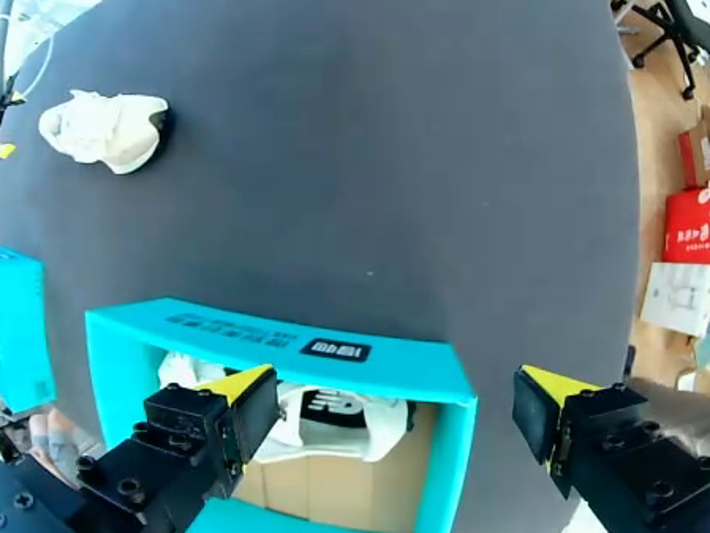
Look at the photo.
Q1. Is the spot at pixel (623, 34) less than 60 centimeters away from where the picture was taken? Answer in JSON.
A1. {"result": false}

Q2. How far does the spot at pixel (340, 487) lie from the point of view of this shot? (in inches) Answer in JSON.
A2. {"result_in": 14.2}

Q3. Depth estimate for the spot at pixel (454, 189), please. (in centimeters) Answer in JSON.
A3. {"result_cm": 33.7}

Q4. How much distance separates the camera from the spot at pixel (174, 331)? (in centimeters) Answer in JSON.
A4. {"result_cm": 27.3}

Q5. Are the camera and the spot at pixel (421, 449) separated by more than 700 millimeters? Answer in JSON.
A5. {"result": false}

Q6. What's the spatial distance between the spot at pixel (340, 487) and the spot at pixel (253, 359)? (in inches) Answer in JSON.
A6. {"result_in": 9.8}

